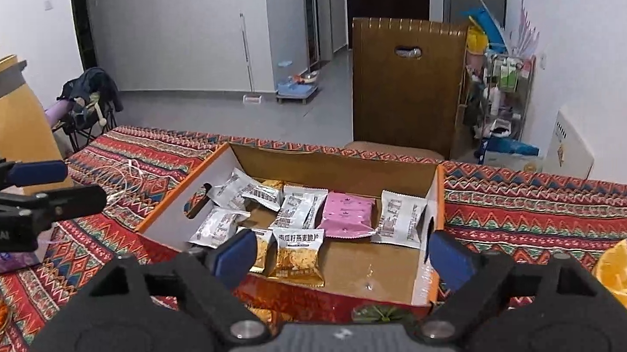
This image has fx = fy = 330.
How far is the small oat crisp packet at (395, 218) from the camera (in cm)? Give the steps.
Real span ≈ 5.1 cm
Opposite edges: (380, 216), (420, 222)
Span in pixels = √((420 - 380)² + (222 - 216)²) = 40 px
Distance = focal length × real span / span in pixels = 330 × 5.1 / 40 = 42.1 cm
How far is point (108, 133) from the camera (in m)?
0.72
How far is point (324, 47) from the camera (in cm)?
385.9
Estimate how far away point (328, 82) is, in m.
3.26
